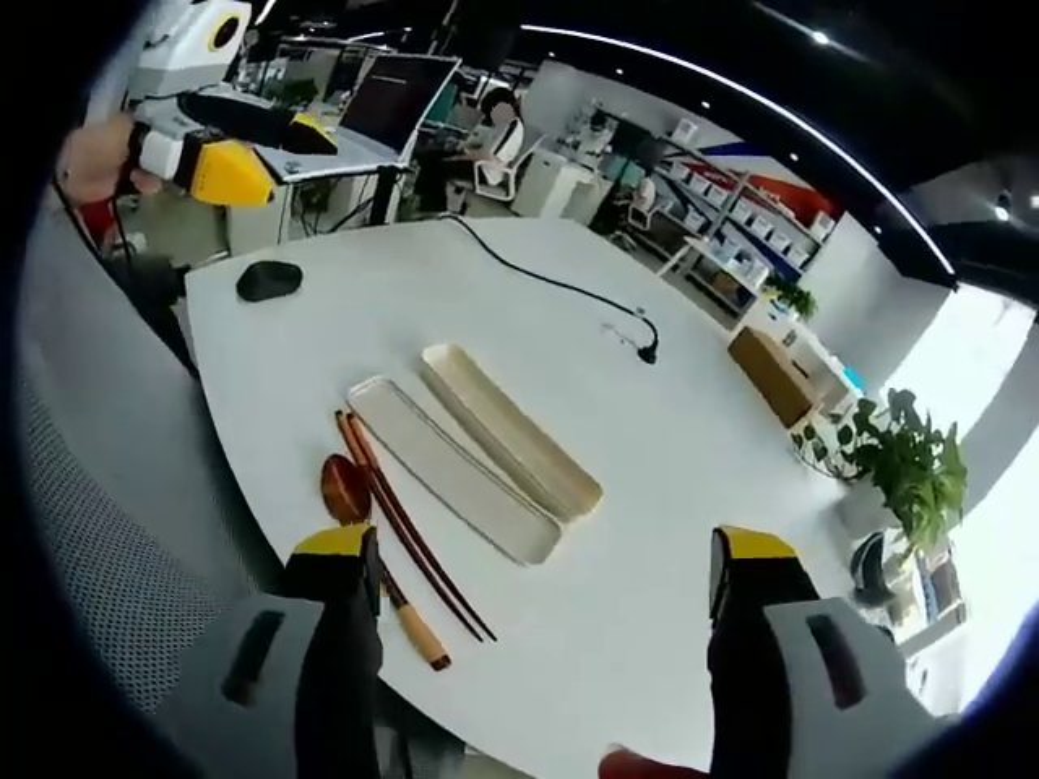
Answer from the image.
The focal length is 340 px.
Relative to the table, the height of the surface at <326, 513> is 0.00 m.
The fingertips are 0.16 m off the table.
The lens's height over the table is 0.27 m.
